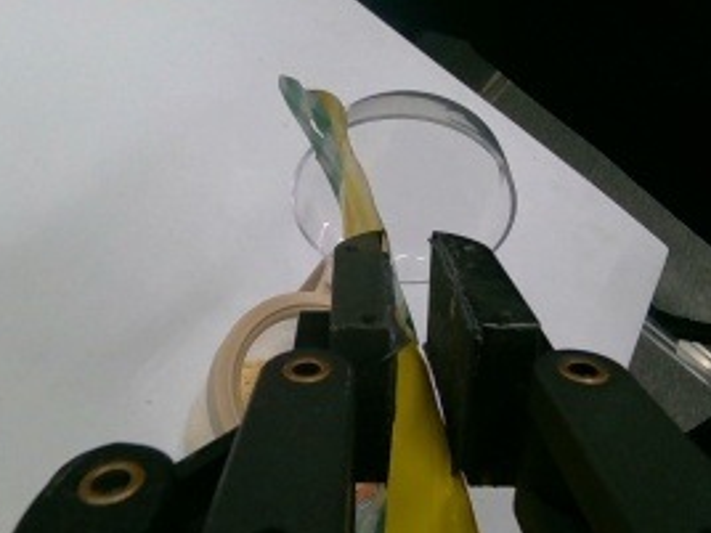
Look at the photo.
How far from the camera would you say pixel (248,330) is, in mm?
About 220 mm.
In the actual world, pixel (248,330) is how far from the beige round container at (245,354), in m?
About 0.009 m.
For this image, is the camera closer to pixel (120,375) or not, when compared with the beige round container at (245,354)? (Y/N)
N.
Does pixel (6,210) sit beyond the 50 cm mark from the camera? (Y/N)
N.
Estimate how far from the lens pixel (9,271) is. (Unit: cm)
About 28.7 cm.
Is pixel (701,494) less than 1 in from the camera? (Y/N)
N.
